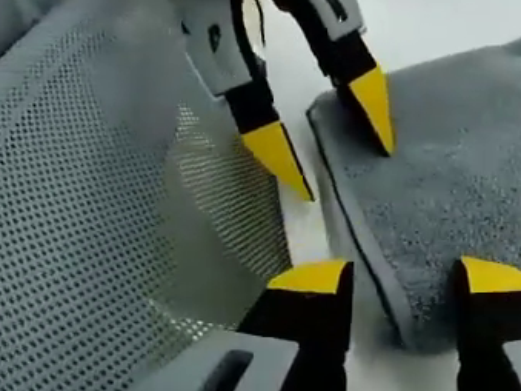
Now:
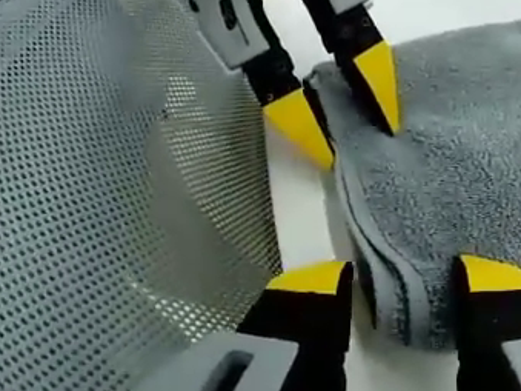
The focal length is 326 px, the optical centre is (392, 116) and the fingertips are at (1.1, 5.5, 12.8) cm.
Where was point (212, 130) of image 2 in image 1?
[219, 156]
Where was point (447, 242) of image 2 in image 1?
[443, 250]
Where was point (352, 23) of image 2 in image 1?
[347, 50]
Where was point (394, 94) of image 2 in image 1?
[388, 118]
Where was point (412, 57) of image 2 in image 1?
[406, 84]
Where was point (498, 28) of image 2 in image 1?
[489, 52]
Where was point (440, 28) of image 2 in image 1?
[432, 55]
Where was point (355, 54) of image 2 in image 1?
[351, 80]
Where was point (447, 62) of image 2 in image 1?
[440, 87]
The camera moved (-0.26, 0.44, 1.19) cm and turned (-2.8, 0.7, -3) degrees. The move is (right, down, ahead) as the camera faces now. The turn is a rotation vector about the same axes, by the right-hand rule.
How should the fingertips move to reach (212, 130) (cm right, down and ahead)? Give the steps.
In image 1: (219, 156)
Lens distortion: too large to triangulate
Depth ≈ 16.9 cm
Right of the camera ≈ -10.5 cm
Down from the camera ≈ 0.8 cm
Offset = (right, down, depth) − fingertips = (-10.5, 0.8, 16.9) − (1.1, 5.5, 12.8) = (-11.6, -4.7, 4.1) cm
Between the fingers? no
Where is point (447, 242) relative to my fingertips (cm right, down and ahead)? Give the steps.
In image 1: (443, 250)
Lens distortion: too large to triangulate
Depth ≈ 12.5 cm
Right of the camera ≈ 2.2 cm
Down from the camera ≈ 5.1 cm
Offset = (right, down, depth) − fingertips = (2.2, 5.1, 12.5) − (1.1, 5.5, 12.8) = (1.1, -0.4, -0.3) cm
Between the fingers? yes
